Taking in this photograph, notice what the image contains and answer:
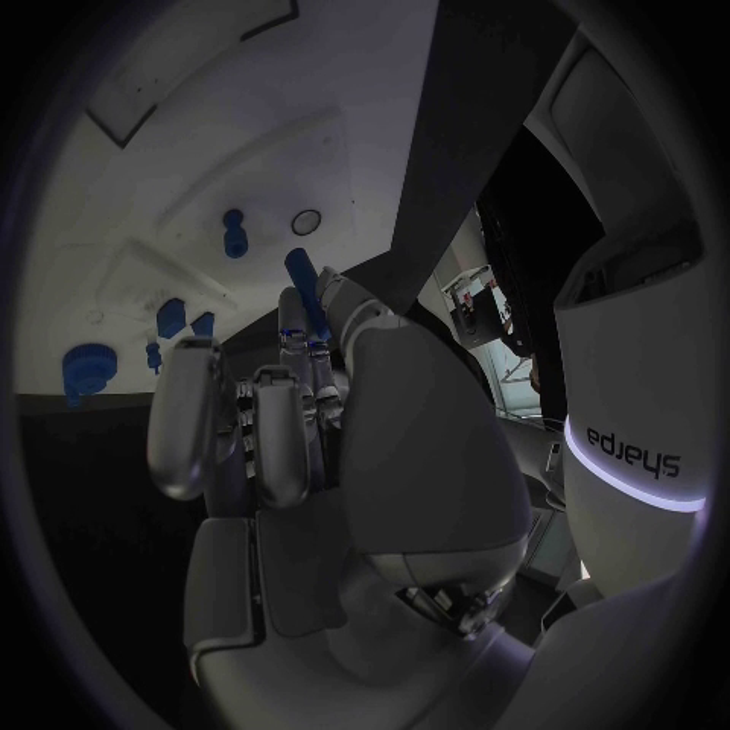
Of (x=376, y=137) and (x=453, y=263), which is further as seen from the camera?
(x=453, y=263)

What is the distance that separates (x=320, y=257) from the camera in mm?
183

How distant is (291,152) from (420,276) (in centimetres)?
34.9

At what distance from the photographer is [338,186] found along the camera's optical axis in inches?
4.58

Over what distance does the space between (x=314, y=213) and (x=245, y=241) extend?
0.177 feet

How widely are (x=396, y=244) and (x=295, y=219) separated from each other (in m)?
0.15

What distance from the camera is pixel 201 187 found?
69 mm

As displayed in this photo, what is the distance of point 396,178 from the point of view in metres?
0.14

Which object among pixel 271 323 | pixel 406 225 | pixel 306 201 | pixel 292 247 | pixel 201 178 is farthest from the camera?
pixel 271 323

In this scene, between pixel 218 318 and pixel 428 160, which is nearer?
pixel 428 160

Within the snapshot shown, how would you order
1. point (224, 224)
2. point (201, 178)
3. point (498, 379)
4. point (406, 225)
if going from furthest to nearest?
point (498, 379) → point (406, 225) → point (224, 224) → point (201, 178)

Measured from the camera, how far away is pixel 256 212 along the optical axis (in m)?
0.10

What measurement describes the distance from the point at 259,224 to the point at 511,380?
4.37m

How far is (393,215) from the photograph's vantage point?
0.587 ft

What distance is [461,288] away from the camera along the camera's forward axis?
4.891 ft

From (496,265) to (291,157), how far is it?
1658 millimetres

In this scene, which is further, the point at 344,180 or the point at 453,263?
the point at 453,263

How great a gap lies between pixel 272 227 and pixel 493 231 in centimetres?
140.9

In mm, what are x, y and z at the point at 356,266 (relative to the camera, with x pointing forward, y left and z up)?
(243, 4, 96)

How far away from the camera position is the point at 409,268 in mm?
325

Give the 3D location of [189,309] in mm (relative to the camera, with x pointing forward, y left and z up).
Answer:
(135, 143, 37)

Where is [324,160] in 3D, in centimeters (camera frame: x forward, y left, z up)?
(9.4, 2.0, 9.3)

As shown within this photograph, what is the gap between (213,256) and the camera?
11.0cm
